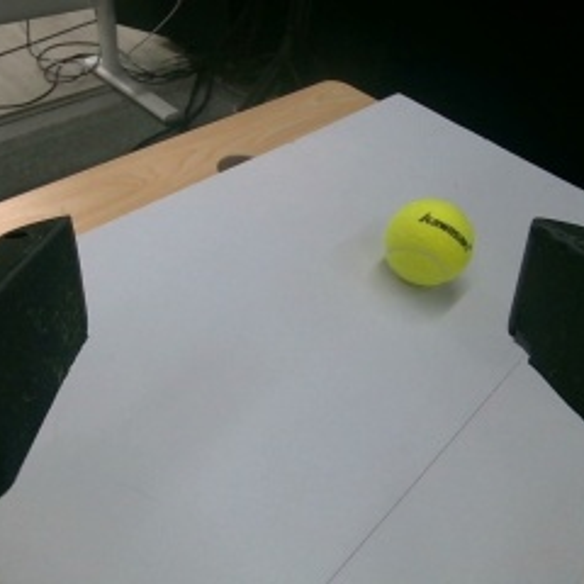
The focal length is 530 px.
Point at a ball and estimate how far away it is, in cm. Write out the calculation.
Pixel: (431, 242)
Opposite edges: (385, 242), (473, 242)
Apparent size = 473 - 385 = 88 px
Physical size ≈ 6.3 cm
Distance = focal length * physical size / apparent size = 530 * 6.3 / 88 = 37.9 cm
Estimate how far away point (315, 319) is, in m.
0.39
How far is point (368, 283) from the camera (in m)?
0.42
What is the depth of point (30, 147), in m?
1.64
